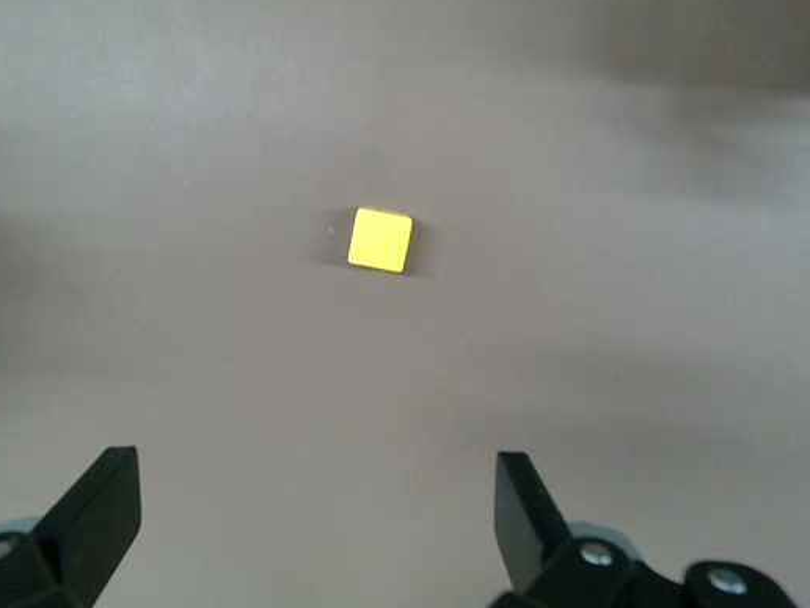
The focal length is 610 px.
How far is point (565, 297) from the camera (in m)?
0.588
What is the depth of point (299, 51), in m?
0.574
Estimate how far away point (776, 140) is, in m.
0.561
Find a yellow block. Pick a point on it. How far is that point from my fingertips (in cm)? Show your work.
Where the fingertips would meet: pixel (323, 467), depth ≈ 16.4 cm
Yellow block: pixel (382, 231), depth ≈ 53.8 cm
Forward = object depth − fingertip depth = 53.8 − 16.4 = 37.4 cm
Right of the fingertips ≈ 2.7 cm
Down from the fingertips ≈ -7.2 cm
Distance = √(forward² + right² + down²) = √(37.4² + 2.7² + (-7.2)²) = 38.2 cm
